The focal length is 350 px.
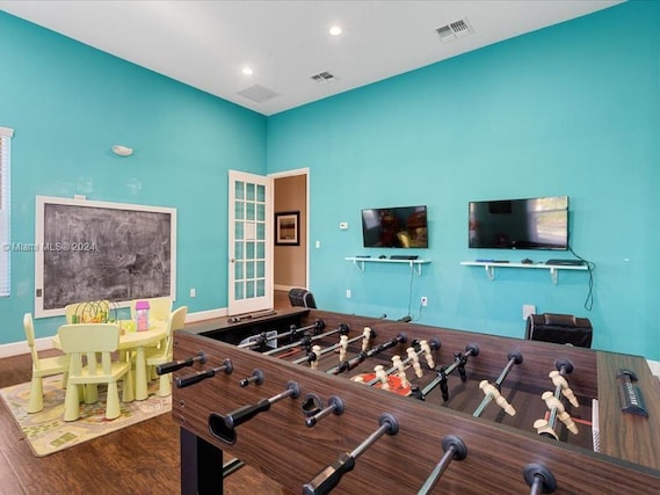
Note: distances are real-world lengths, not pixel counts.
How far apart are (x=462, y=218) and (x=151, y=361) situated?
11.9 ft

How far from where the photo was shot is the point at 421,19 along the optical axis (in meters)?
3.67

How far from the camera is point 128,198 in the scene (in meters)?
4.51

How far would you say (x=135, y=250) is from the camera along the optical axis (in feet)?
15.0

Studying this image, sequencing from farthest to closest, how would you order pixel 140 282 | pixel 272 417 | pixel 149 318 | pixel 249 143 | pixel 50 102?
pixel 249 143
pixel 140 282
pixel 50 102
pixel 149 318
pixel 272 417

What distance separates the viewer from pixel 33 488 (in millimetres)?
1691

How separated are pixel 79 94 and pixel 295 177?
16.2ft

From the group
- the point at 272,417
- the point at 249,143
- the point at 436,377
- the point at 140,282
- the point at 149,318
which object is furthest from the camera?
the point at 249,143

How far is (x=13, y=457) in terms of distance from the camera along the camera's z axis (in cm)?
192

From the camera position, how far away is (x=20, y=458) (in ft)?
6.27

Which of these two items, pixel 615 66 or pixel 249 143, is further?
pixel 249 143

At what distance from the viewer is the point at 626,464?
1.89ft

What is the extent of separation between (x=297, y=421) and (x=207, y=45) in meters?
4.47

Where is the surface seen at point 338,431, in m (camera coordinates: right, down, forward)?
(0.02, 0.45, 0.87)

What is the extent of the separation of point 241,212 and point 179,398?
496 centimetres

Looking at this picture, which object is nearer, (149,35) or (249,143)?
(149,35)

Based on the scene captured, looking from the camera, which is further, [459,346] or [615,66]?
[615,66]

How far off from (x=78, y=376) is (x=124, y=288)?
2.36 meters

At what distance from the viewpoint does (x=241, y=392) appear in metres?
1.09

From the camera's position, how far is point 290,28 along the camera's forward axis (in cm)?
379

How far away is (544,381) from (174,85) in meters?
5.55

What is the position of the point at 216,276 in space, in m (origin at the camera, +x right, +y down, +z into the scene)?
(-1.83, 0.47, 5.57)

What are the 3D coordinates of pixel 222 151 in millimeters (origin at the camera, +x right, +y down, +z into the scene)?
(-1758, -1557, 5637)
